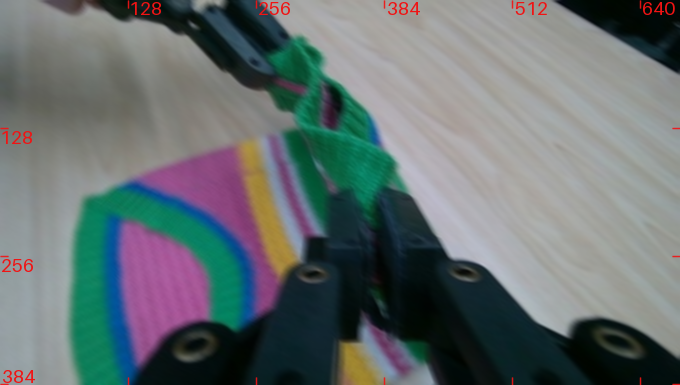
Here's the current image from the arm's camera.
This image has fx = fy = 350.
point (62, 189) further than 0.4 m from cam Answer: No
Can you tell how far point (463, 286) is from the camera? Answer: 0.064 m
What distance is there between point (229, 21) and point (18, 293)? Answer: 0.169 m
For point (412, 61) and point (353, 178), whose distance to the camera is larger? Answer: Point (412, 61)
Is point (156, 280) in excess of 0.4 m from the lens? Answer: No
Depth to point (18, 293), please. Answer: 0.172 m
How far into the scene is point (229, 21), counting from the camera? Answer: 0.158 m
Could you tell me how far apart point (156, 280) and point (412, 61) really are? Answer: 0.260 m
